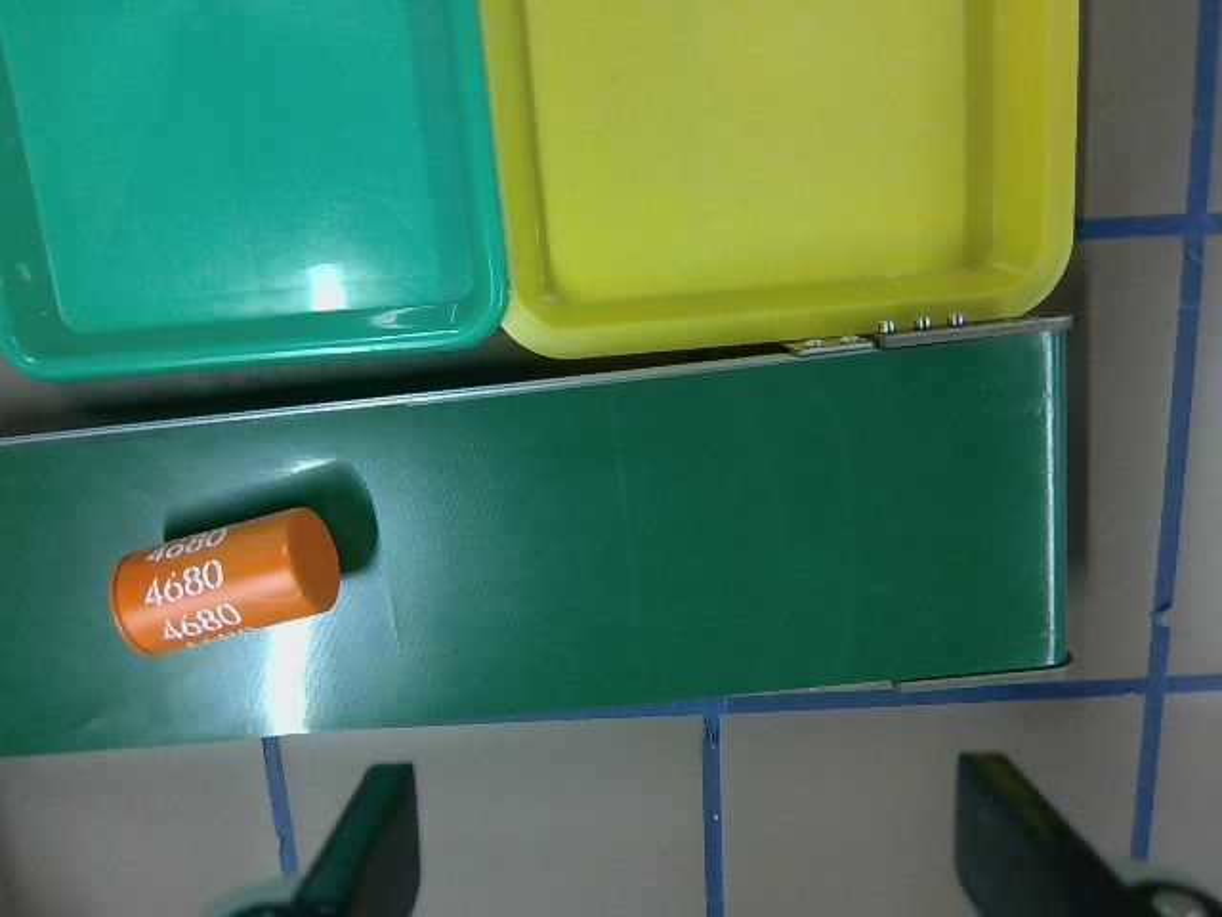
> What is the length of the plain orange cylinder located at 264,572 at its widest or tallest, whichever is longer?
It comes to about 0.094 m.
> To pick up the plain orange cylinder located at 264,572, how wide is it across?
About 0.045 m, judging by the image.
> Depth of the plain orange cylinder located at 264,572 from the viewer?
It's roughly 0.366 m from the lens.
